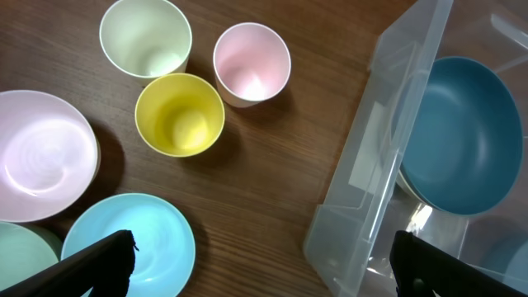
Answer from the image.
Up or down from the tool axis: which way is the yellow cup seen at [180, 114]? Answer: down
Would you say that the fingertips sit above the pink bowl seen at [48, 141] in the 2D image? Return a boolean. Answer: false
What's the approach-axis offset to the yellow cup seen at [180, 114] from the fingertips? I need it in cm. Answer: approximately 23.0 cm
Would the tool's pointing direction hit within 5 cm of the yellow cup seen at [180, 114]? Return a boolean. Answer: false
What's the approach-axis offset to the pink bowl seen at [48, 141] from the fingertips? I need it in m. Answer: approximately 0.186 m
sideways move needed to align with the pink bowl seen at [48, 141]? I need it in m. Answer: 0.231 m left
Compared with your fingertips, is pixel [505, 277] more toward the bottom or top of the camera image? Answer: bottom
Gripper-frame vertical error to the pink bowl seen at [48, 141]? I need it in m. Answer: 0.045 m down
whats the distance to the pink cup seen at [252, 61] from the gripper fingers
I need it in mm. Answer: approximately 268 mm
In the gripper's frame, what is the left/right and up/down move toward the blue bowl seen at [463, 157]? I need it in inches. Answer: 11.3 in right, 4.2 in down
